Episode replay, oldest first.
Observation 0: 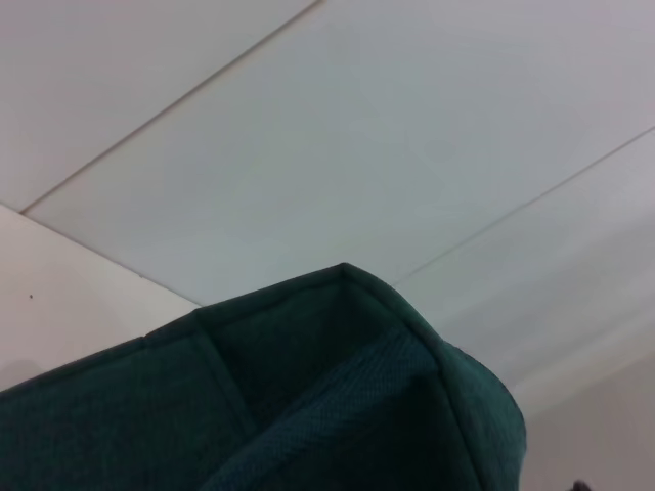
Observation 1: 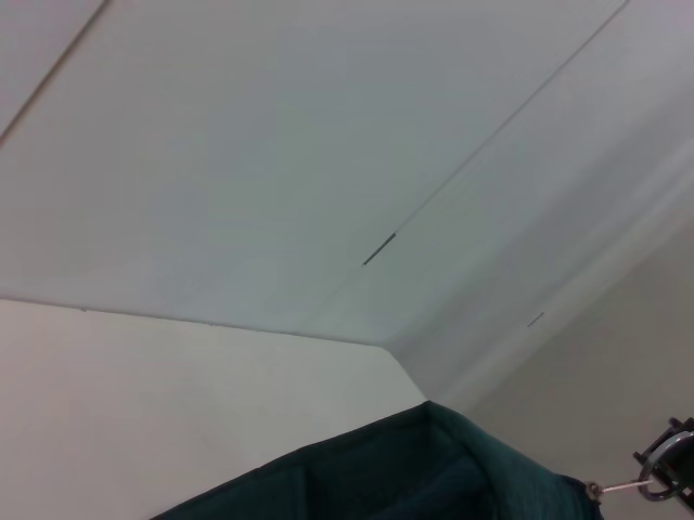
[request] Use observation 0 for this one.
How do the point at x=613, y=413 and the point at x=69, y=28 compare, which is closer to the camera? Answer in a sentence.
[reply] It's the point at x=69, y=28.
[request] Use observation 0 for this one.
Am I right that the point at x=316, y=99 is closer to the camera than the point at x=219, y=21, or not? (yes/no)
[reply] no
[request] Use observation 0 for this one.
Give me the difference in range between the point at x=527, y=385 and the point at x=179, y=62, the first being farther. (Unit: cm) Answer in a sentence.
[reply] The gap is 91.7 centimeters.
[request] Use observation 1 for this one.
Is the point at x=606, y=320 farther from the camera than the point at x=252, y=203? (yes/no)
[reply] yes
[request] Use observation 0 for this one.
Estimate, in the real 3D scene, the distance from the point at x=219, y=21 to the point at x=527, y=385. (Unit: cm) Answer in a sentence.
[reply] My estimate is 112.4 centimeters.
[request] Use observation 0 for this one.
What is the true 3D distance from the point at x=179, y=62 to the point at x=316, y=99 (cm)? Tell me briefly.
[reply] 10.3 centimeters or so.
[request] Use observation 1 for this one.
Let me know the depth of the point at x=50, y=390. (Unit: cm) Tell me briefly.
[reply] Maybe 36.6 centimeters.
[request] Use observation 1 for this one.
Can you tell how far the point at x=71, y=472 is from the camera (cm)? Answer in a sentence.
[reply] It's roughly 33.6 centimeters from the lens.
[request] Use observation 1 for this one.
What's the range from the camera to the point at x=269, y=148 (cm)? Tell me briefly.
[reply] 42.1 centimeters.
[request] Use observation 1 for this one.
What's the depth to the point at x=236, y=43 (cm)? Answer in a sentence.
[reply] The point at x=236, y=43 sits about 34.4 centimeters away.
